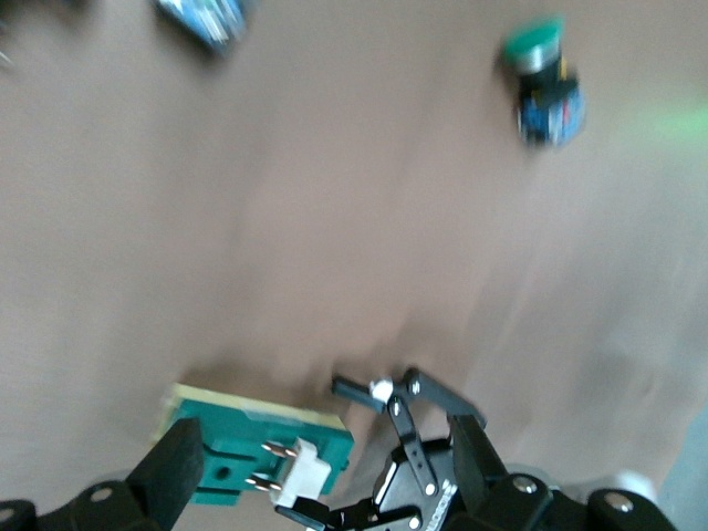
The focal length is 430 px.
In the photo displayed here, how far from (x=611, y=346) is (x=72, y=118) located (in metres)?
0.499

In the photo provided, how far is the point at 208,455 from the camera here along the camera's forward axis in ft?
0.729

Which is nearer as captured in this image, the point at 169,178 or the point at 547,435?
the point at 169,178

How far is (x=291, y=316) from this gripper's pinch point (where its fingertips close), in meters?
0.118

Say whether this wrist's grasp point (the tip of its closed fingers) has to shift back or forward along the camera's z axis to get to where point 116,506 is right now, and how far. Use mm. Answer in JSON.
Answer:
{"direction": "back", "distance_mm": 65}

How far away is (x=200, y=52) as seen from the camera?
0.211 m

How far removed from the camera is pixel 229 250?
0.246m

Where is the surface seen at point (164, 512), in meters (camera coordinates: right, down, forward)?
(-0.054, 0.068, 0.118)

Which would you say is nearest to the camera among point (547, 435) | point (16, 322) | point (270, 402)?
point (16, 322)

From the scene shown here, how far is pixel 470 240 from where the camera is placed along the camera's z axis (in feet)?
1.063

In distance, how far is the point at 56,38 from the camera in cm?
18.5

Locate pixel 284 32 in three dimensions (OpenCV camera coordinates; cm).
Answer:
(-3.8, -12.5, 22.7)

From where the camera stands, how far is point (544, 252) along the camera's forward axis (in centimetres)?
36.4

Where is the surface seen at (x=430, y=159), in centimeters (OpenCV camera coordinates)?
(5.0, -7.3, 28.9)

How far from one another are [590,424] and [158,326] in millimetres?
461

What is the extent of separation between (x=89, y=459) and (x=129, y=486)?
165 millimetres

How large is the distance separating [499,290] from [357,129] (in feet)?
0.594

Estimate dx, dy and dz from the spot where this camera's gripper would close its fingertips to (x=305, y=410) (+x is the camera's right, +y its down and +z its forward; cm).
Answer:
(-2.4, 4.0, 13.1)

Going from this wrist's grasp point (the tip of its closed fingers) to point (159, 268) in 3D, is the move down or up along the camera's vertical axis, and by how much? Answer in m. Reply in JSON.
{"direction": "up", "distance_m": 0.059}

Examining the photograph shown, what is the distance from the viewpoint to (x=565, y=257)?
0.379 m

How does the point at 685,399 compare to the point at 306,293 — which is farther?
the point at 685,399

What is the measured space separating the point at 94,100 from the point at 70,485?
0.688 ft

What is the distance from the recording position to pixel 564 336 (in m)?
0.409

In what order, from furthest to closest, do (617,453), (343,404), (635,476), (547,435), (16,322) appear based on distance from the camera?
(635,476) > (617,453) > (547,435) > (343,404) > (16,322)

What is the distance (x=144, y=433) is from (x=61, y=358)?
0.065 metres

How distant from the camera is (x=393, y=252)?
0.296 meters

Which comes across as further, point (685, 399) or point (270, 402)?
point (685, 399)
